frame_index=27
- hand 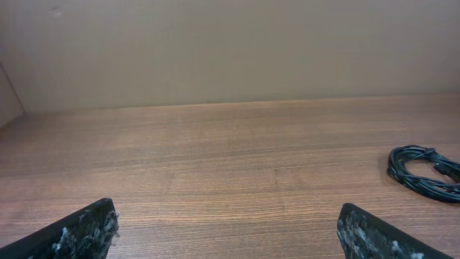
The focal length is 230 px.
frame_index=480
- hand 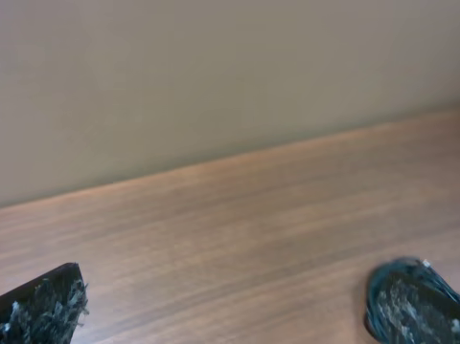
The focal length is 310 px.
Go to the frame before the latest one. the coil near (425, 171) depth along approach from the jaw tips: 23 centimetres
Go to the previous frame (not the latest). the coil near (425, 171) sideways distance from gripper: 31 centimetres to the right
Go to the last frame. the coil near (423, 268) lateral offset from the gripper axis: 22 centimetres to the right
